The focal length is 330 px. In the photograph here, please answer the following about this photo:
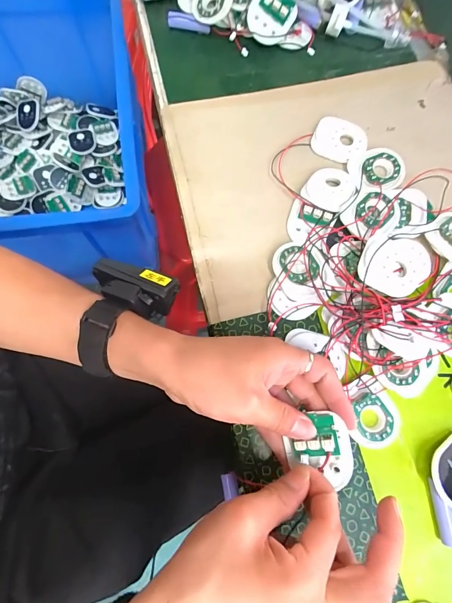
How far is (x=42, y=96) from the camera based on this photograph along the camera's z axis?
0.665 metres

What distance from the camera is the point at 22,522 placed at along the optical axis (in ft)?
1.054

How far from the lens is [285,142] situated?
359mm

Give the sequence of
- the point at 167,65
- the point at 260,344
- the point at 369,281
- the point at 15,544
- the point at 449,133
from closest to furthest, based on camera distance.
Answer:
1. the point at 260,344
2. the point at 369,281
3. the point at 15,544
4. the point at 449,133
5. the point at 167,65

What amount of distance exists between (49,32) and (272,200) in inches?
22.19

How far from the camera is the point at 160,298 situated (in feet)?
0.881

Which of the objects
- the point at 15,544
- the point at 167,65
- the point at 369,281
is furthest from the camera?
the point at 167,65

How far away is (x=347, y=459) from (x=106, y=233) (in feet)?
1.228

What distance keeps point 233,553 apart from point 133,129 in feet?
1.588

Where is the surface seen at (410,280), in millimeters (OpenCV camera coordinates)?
(163, -18, 291)

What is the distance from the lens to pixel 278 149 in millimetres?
355

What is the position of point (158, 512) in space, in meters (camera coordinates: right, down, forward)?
(-0.071, 0.223, 0.349)

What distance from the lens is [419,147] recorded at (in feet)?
1.187

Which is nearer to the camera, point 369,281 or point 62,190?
point 369,281

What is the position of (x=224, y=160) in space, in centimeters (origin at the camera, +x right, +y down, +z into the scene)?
(-0.2, -15.3, 35.8)

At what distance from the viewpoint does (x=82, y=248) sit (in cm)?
44.7

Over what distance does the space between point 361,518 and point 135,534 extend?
224 mm

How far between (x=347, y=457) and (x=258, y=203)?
24.3 centimetres

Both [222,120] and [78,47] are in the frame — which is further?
[78,47]

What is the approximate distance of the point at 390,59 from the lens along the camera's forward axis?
38.8 centimetres

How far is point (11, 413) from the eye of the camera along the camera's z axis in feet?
1.117

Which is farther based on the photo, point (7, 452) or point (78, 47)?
point (78, 47)

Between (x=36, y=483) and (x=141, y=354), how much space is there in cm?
22.3
